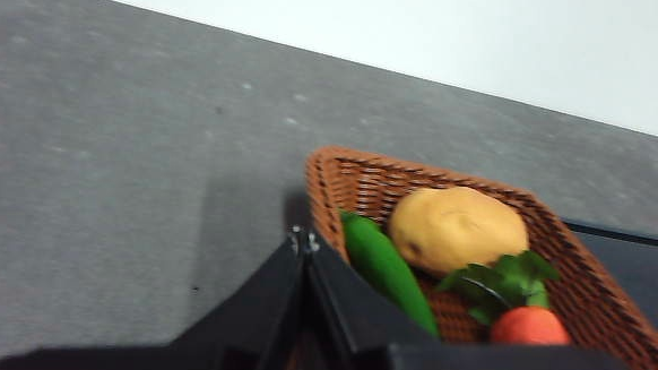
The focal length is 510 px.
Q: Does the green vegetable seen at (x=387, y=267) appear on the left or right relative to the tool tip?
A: right
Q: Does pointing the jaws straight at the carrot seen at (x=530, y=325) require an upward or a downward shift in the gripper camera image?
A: down
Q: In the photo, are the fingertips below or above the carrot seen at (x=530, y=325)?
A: above
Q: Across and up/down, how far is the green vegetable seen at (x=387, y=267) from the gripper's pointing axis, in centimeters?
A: right by 4.9 centimeters / down by 10.5 centimeters
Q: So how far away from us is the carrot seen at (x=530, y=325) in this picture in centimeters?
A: 28.2 centimeters
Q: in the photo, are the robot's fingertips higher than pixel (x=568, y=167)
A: no
